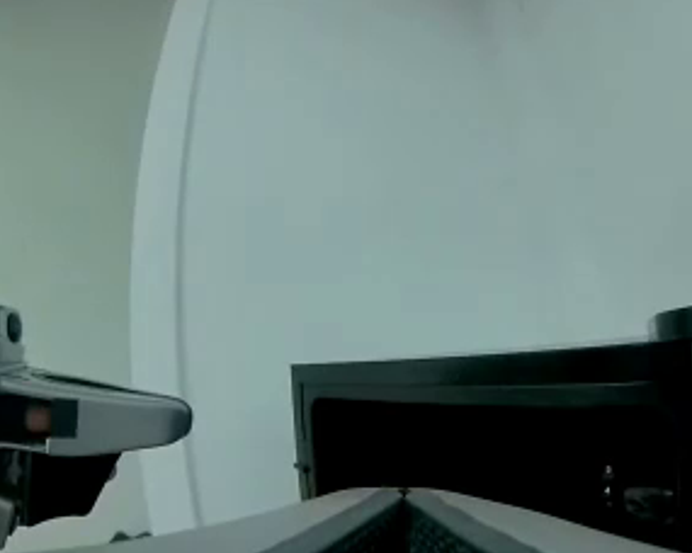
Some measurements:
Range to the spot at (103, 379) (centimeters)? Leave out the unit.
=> 87.1
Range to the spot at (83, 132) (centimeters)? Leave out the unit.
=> 96.8
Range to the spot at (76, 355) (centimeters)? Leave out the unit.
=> 86.5
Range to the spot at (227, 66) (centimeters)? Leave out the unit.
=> 90.2
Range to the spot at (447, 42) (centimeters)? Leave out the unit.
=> 111.4
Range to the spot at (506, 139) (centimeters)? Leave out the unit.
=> 107.4
